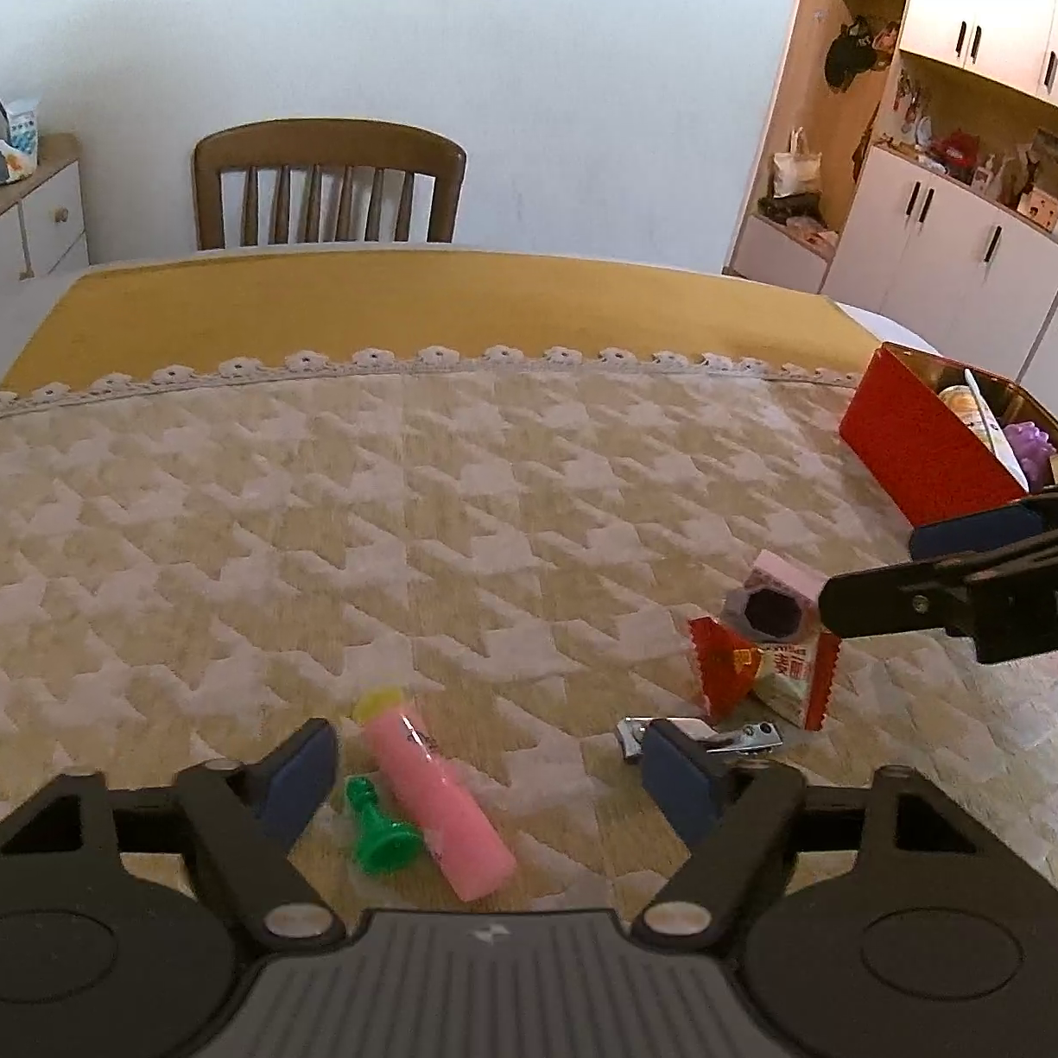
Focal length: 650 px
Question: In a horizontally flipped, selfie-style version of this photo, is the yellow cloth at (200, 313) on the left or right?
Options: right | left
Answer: right

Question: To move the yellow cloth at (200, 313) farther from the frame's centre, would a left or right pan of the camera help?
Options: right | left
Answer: right

